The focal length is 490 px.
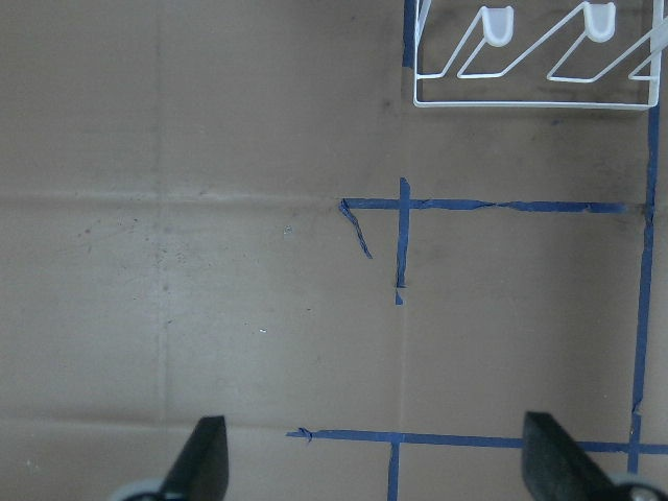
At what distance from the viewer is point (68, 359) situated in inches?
20.51

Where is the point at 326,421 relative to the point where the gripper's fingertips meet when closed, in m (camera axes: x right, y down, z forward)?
(-0.022, 0.120, 0.346)

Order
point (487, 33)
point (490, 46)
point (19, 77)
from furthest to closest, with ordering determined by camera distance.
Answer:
point (19, 77) → point (490, 46) → point (487, 33)

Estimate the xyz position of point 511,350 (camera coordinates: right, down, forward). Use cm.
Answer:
(17.7, 10.1, 49.0)

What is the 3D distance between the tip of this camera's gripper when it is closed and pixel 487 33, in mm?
270

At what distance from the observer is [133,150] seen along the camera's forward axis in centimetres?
50.3

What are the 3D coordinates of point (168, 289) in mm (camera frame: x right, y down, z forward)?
(-176, 41, 509)

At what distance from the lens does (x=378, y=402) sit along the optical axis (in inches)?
19.76

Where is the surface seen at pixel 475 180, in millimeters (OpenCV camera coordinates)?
(138, -70, 483)

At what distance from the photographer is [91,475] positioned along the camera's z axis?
52.7 centimetres

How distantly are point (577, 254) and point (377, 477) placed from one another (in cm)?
30.6

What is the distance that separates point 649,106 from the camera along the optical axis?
18.37 inches

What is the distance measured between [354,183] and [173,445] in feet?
1.109

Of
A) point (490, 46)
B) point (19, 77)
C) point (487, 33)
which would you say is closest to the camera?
point (487, 33)

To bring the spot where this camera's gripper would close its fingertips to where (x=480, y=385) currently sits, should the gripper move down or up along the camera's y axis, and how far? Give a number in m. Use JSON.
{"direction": "down", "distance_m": 0.080}

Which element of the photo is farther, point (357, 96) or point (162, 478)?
point (162, 478)

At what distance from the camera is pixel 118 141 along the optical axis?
50.4cm

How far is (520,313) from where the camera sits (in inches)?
19.20

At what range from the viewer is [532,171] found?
18.86 inches

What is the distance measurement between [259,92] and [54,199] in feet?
0.803

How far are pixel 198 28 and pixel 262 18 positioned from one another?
0.217ft

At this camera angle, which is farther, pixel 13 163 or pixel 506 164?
pixel 13 163

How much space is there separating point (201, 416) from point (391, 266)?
256 millimetres

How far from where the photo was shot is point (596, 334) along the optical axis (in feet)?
1.587

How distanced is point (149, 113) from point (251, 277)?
198 mm

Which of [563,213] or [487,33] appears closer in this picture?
[487,33]

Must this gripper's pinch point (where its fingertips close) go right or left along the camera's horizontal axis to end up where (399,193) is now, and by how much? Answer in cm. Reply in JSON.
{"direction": "right", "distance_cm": 5.2}
